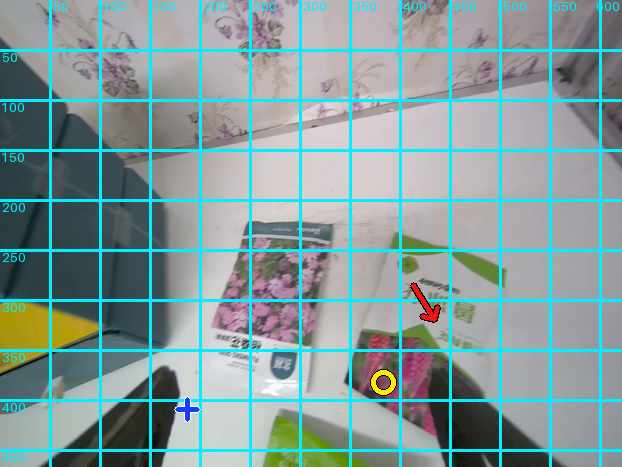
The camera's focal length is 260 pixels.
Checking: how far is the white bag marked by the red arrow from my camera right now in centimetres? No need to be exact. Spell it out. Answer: Twenty-four centimetres
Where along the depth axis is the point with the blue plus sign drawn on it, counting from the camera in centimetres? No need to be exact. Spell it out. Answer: Twenty-four centimetres
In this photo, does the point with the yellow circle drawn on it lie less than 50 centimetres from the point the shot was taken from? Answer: Yes
